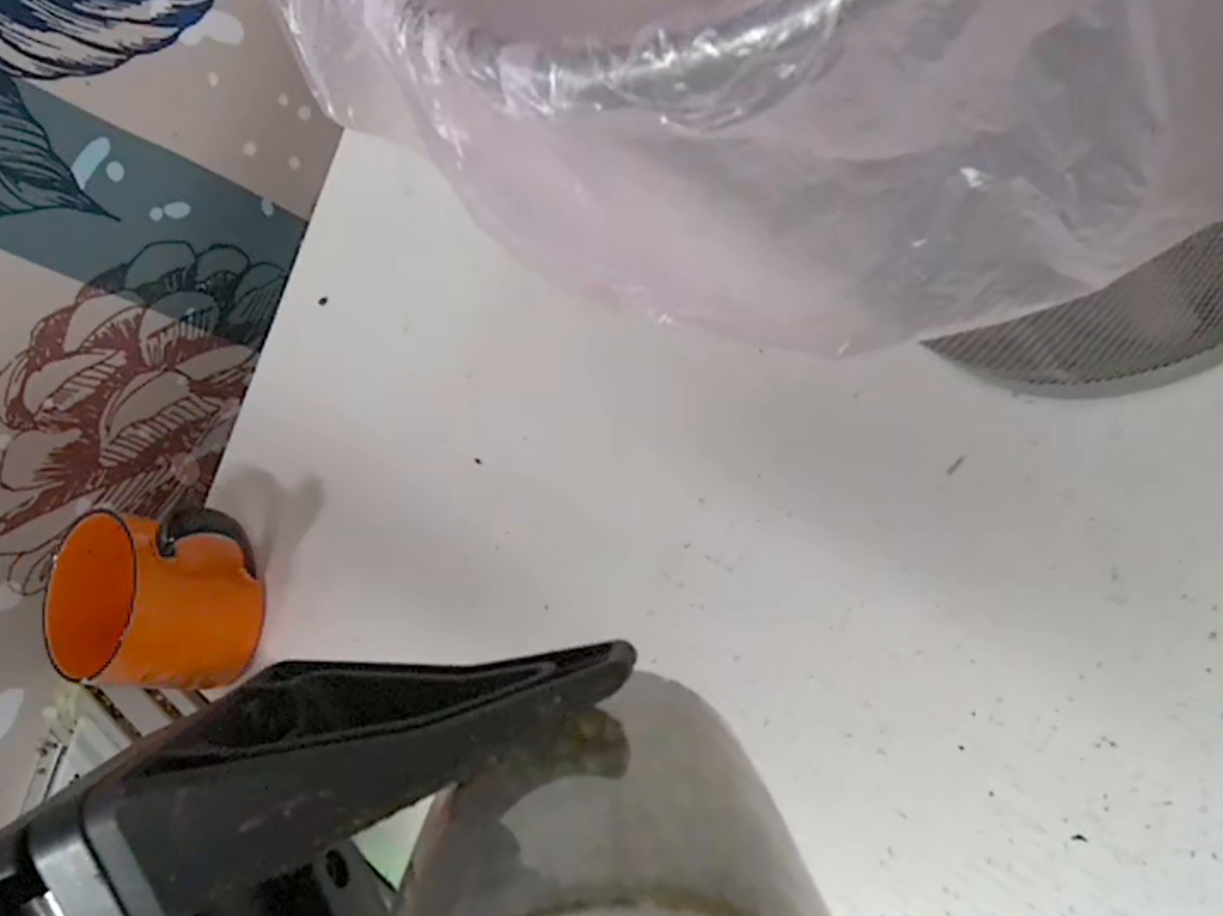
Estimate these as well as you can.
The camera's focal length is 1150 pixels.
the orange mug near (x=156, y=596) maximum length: 11.6cm
